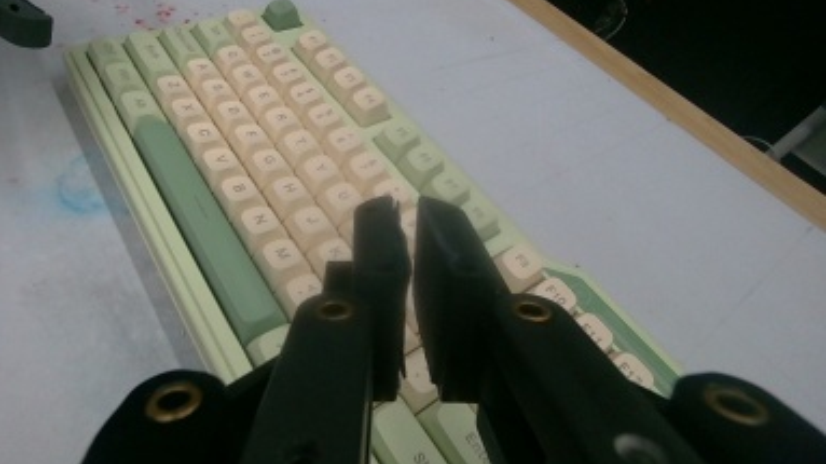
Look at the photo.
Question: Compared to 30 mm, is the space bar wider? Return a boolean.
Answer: False

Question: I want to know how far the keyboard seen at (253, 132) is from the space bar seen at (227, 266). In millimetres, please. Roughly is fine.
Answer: 75 mm.

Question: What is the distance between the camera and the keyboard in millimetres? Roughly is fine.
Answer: 222 mm.

